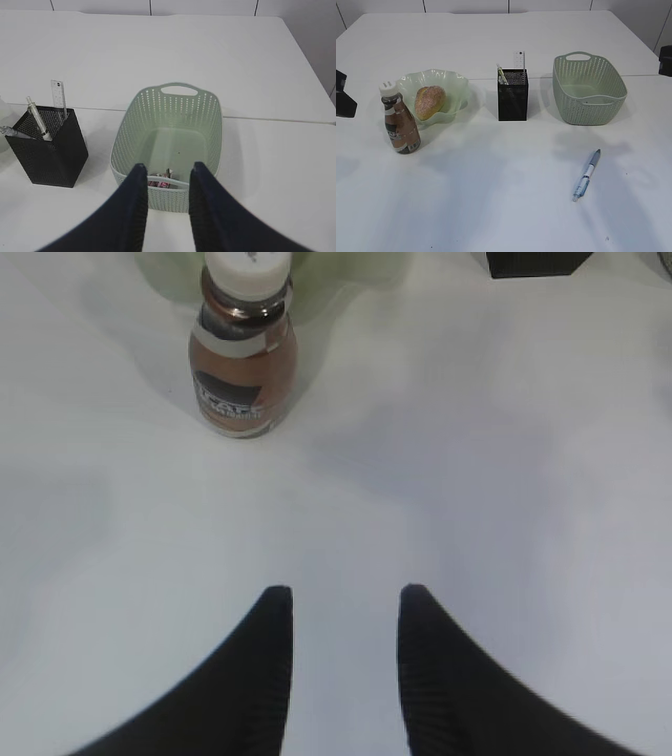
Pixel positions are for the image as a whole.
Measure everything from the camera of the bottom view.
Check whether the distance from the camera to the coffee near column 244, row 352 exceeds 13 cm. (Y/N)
Y.
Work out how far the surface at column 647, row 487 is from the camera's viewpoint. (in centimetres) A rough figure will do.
About 40 cm.
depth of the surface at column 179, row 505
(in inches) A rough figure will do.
About 13 in.
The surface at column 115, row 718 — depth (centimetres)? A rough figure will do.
About 30 cm.
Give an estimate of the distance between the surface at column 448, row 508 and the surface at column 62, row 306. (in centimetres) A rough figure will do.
About 29 cm.
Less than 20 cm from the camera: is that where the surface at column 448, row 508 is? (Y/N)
N.
